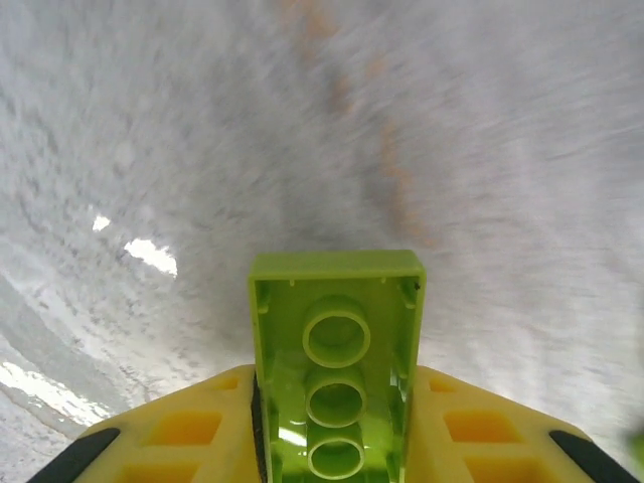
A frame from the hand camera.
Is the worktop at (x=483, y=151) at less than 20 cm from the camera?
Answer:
yep
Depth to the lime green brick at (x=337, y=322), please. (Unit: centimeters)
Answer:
8 cm
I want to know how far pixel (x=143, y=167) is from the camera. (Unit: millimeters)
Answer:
87 mm
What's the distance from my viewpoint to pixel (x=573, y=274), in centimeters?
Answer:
11 cm
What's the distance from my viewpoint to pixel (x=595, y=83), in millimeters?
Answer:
92 mm
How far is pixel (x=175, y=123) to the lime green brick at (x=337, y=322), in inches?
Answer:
2 in
